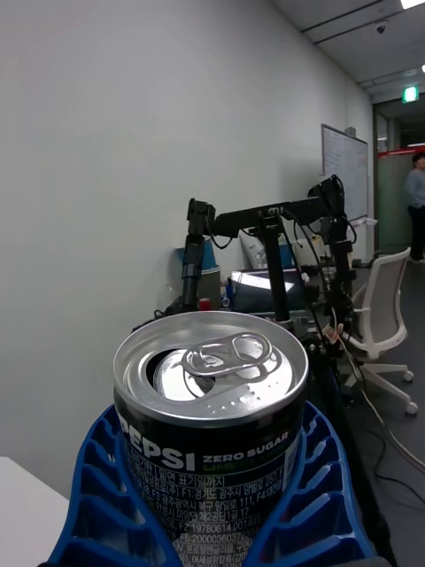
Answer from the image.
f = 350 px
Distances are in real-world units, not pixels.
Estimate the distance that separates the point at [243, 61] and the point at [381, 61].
2.92 metres

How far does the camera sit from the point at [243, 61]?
2.42 metres

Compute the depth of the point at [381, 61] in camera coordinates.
4.27 metres

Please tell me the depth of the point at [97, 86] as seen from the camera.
1.47 metres

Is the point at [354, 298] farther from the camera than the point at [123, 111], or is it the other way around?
the point at [354, 298]

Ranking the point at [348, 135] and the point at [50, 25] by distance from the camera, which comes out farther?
the point at [348, 135]

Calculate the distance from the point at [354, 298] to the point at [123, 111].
1.53 metres

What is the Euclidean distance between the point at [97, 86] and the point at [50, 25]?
0.25 metres

